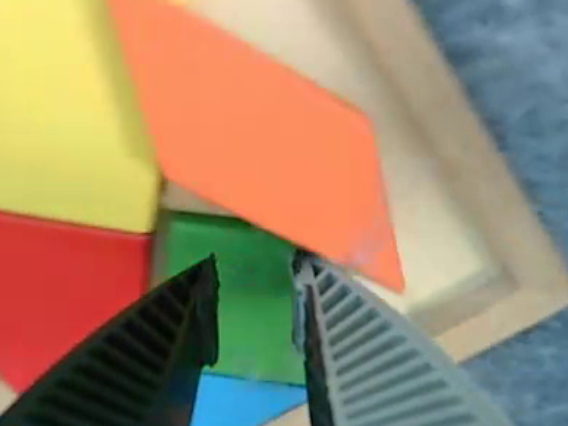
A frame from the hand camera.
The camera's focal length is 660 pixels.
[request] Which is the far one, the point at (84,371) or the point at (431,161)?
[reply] The point at (431,161)
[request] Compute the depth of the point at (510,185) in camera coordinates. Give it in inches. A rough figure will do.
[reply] 5 in
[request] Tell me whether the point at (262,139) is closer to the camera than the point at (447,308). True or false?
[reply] True
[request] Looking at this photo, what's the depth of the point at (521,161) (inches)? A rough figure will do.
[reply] 5 in
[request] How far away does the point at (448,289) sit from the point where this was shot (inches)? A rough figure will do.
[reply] 5 in
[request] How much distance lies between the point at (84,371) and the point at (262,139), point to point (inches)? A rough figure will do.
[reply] 2 in
